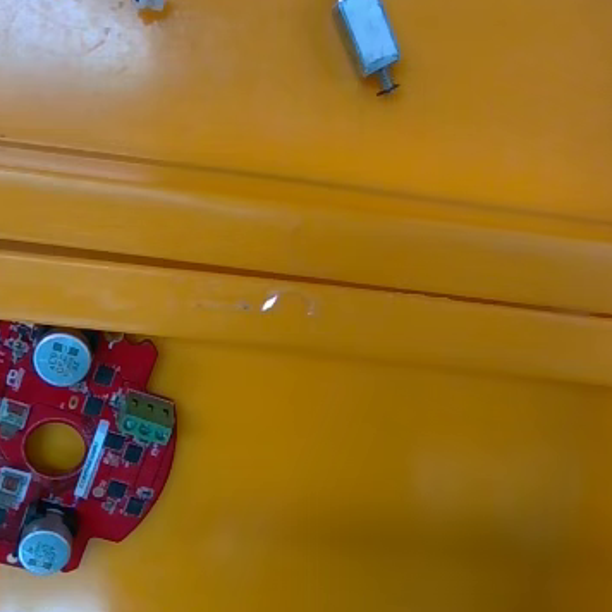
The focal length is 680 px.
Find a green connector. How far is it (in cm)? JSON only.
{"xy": [146, 418], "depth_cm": 20.9}
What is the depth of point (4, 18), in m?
0.187
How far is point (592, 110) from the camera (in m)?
0.194
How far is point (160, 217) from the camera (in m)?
0.141
